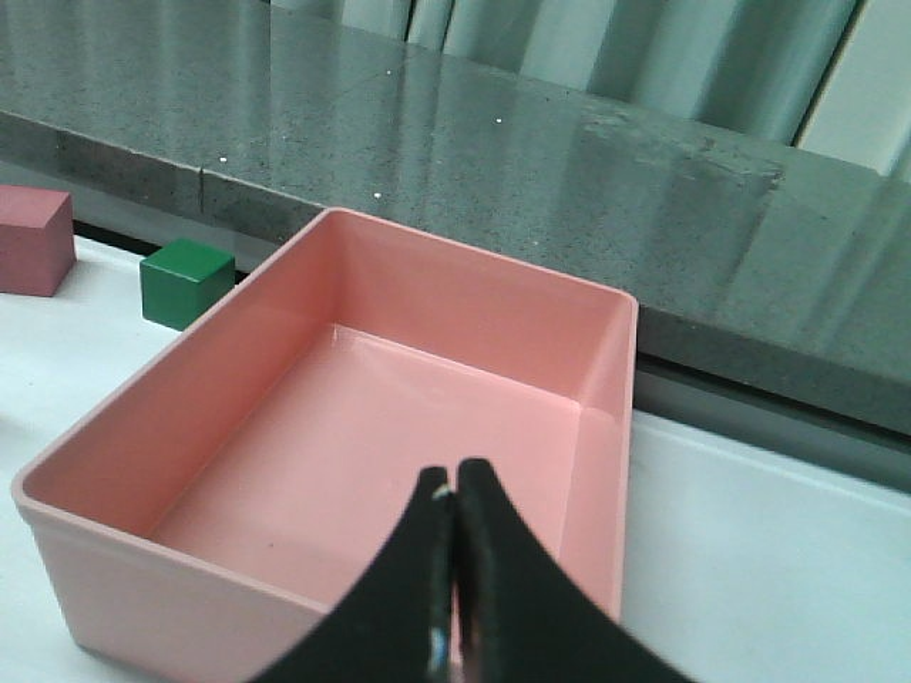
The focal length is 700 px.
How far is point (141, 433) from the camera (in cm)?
34.2
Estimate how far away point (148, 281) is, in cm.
51.4
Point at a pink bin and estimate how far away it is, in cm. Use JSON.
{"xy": [217, 504], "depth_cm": 39.6}
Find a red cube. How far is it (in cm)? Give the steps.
Position in the image: (36, 216)
Endpoints: (37, 188), (37, 295)
Size in the image = 295 - 188 = 107 px
Real size ~ 8.1 cm
Distance = focal length * real size / size in the image = 700 * 8.1 / 107 = 53.0 cm
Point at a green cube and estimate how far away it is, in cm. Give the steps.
Position in the image: (188, 273)
Endpoints: (142, 312), (216, 249)
Size in the image = sqrt((216 - 142)**2 + (312 - 249)**2) = 97 px
Real size ~ 7.1 cm
Distance = focal length * real size / size in the image = 700 * 7.1 / 97 = 51.2 cm
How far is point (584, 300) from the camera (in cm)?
50.5
